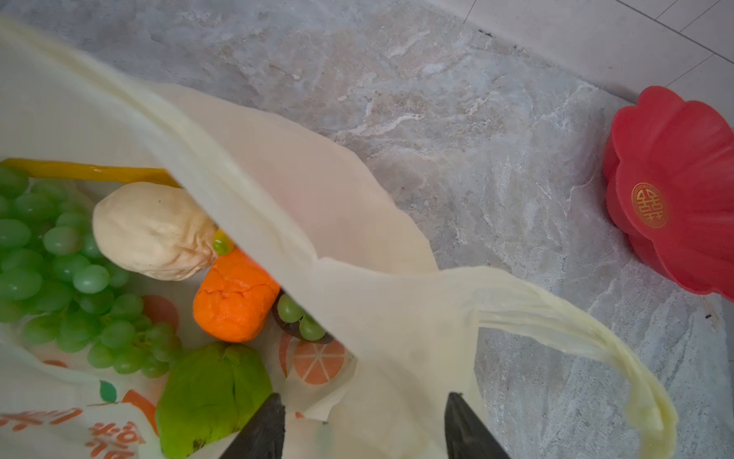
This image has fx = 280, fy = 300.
the spot at <176, 233> camera depth ... 193 mm.
camera depth of the spot at <487, 195> ... 332 mm.
the spot at <483, 219> to the spot at <666, 142> straight line ... 302 mm.
the spot at <348, 74> depth ... 340 mm.
camera-to-spot at <666, 142> distance ... 390 mm.
true distance the spot at <348, 74> to the spot at <487, 195> ... 213 mm.
the spot at <589, 452> depth from viewpoint ... 273 mm.
